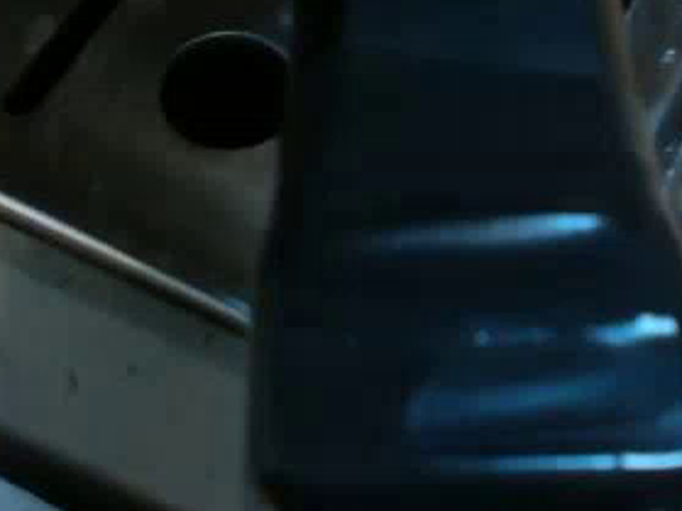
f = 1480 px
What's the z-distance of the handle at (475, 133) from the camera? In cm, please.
9.0 cm

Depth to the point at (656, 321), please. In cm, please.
8.4 cm

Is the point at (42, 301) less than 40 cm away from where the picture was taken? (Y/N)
Y

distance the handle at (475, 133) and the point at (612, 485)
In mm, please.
23 mm

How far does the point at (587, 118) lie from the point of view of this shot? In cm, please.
9.1 cm

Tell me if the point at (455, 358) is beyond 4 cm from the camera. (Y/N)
Y

